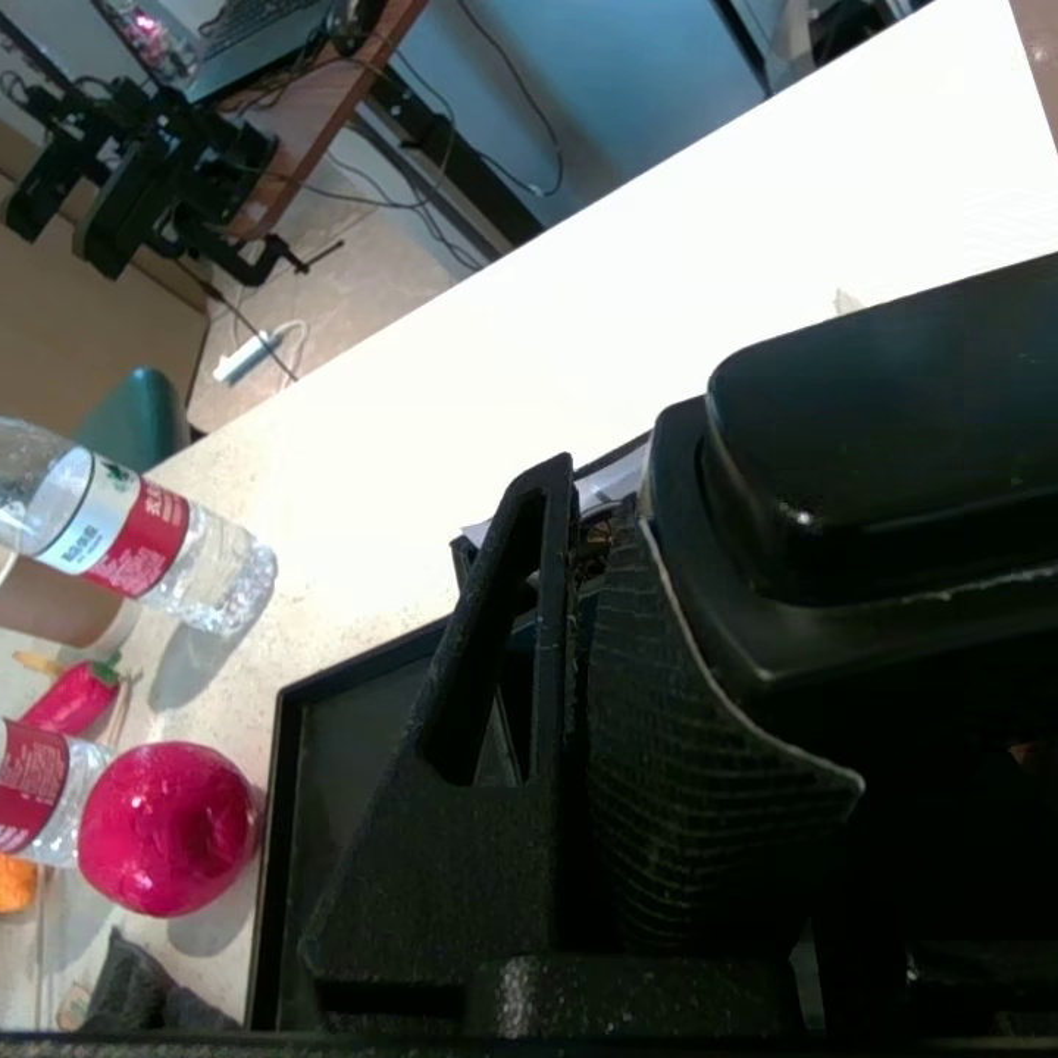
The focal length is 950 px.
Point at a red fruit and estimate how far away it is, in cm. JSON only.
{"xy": [165, 828], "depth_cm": 42.3}
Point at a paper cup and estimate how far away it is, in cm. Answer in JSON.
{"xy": [33, 600], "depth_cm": 58.4}
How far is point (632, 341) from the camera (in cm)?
46.0
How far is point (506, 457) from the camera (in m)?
0.481
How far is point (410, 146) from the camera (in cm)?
134.0
